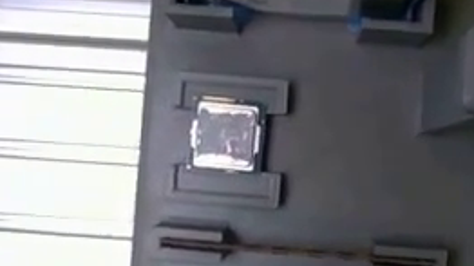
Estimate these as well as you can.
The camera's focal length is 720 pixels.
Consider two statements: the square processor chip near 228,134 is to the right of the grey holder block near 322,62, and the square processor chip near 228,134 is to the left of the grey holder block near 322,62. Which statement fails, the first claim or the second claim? the first claim
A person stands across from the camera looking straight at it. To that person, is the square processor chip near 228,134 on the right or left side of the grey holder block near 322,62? right
